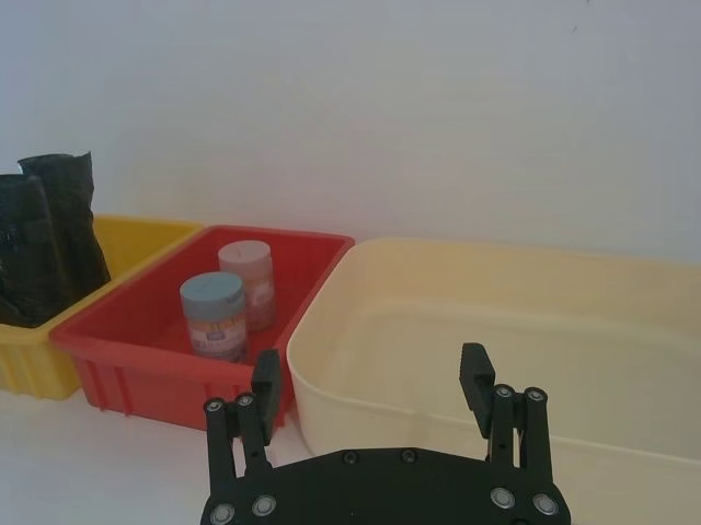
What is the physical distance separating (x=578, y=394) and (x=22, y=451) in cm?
42.8

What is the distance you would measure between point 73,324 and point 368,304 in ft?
0.868

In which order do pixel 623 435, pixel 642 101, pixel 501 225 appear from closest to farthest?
pixel 623 435
pixel 642 101
pixel 501 225

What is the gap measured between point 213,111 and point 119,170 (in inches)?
7.40

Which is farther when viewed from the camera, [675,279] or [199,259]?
[199,259]

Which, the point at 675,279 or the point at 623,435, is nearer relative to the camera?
the point at 623,435

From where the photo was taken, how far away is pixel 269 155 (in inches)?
21.16

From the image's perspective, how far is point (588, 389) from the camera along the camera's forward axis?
1.127 feet

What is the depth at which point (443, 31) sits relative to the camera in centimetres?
41.2

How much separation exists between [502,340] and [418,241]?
0.128 metres

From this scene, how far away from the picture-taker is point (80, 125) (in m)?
0.594

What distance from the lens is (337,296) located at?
39.3 centimetres

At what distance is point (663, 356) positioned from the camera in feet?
1.214

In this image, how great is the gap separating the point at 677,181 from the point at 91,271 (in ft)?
1.910

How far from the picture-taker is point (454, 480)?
0.347 feet

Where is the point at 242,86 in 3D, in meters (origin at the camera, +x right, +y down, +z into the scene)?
(-0.130, -0.208, 0.507)

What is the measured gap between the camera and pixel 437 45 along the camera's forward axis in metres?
0.419

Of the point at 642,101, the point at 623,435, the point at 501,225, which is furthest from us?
the point at 501,225

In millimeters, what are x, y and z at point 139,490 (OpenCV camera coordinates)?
(-143, 153, 285)

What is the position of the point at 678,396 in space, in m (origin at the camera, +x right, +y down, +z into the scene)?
(0.256, 0.106, 0.335)

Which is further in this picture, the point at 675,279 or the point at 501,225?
the point at 501,225

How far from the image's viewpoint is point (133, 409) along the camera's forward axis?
341mm

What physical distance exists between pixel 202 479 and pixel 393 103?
389mm
